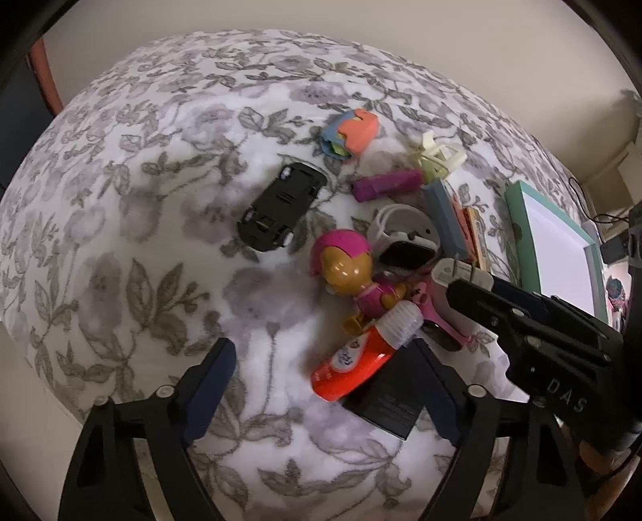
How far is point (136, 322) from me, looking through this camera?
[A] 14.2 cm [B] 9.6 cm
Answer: A
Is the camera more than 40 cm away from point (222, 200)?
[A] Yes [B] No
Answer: B
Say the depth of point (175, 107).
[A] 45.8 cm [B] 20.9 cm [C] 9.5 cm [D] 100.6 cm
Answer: B
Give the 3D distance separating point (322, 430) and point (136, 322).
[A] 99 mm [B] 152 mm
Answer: B
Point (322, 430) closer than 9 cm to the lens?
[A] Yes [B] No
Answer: B
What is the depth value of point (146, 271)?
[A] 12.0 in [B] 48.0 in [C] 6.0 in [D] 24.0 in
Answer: C
